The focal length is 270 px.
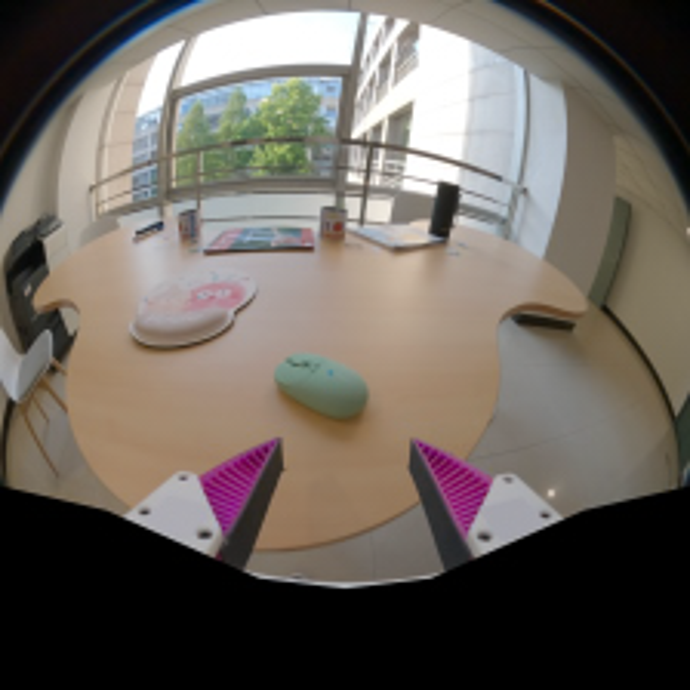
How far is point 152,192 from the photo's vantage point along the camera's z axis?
157.8cm

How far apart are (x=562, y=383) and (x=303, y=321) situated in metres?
1.975

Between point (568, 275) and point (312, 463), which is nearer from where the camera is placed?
point (312, 463)

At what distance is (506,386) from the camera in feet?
4.600

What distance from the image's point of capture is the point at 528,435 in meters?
1.122

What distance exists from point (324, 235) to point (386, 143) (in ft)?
4.764

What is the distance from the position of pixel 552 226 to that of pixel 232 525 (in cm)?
234.9

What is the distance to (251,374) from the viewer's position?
0.962 ft

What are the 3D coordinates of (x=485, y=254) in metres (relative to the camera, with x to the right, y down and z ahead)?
(0.484, -0.312, 0.808)

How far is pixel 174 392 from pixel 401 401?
0.256 metres

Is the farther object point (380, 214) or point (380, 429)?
point (380, 214)

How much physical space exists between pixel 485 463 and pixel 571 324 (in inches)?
89.00

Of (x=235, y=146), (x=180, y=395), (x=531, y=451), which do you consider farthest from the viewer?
(x=235, y=146)

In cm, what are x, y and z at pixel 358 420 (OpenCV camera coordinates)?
(1.3, 7.6, 26.1)

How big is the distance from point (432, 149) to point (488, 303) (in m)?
2.231

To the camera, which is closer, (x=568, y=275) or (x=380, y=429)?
(x=380, y=429)

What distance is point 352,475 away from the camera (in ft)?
0.700

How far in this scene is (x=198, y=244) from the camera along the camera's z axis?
623 millimetres

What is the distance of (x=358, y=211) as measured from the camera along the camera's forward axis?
188.7 cm

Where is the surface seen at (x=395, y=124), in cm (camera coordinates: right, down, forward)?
(40.1, -174.9, 157.6)

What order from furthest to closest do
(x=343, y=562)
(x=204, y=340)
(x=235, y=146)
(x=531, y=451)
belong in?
1. (x=235, y=146)
2. (x=531, y=451)
3. (x=343, y=562)
4. (x=204, y=340)

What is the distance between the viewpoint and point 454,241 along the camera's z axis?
857 mm

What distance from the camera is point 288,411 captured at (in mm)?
261
